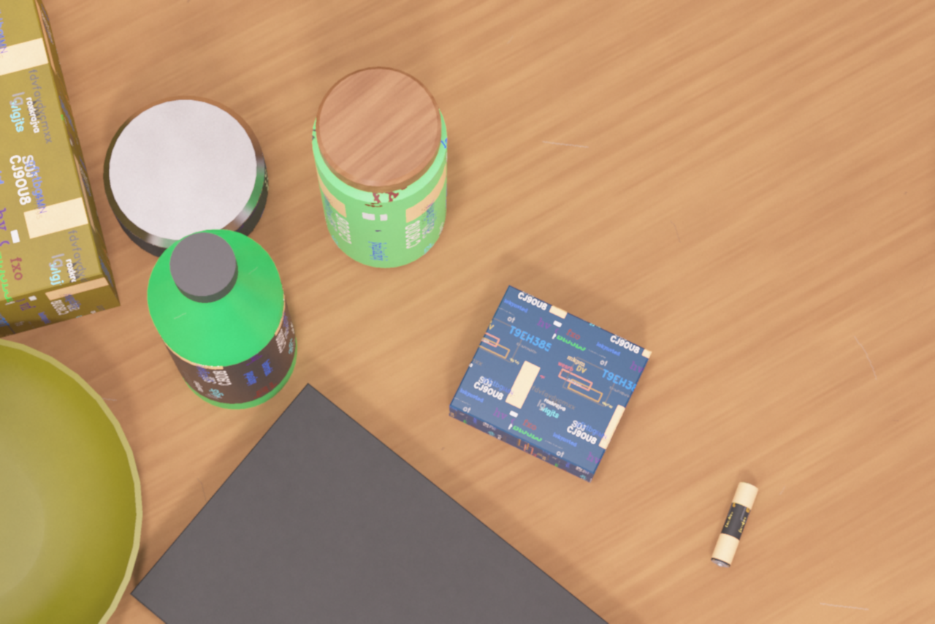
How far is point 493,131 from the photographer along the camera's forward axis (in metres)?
1.178

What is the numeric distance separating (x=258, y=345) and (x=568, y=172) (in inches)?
8.98

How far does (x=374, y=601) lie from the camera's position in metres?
1.090

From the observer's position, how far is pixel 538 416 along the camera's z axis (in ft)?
3.643

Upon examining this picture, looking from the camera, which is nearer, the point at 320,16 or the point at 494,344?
the point at 494,344

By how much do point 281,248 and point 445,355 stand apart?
0.106 m

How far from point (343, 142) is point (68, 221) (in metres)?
0.163

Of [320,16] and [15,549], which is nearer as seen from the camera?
[15,549]

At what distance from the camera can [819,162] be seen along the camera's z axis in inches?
46.28

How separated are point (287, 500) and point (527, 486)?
0.415 feet

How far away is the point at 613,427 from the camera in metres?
1.109

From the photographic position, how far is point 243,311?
1.008m

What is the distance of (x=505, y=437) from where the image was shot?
1121 millimetres

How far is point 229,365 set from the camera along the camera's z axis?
1.039m

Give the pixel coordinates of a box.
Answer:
(548, 383)

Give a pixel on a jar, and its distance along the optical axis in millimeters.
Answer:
[381,166], 1021 millimeters

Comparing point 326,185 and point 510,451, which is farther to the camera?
point 510,451

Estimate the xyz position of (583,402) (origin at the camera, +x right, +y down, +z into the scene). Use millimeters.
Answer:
(60, 46, 1112)

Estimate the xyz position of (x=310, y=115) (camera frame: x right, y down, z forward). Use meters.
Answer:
(-0.086, -0.107, 1.179)
